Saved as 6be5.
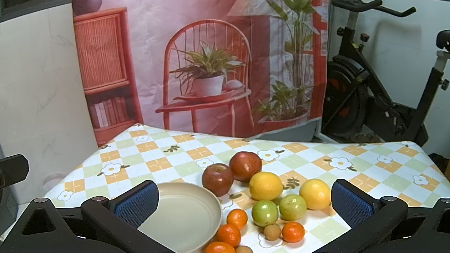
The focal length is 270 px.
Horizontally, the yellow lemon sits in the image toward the right.
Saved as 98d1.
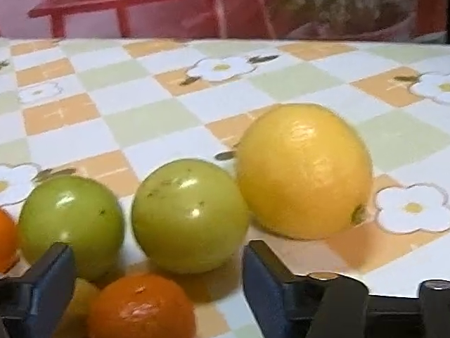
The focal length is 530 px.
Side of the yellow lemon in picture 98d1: right.
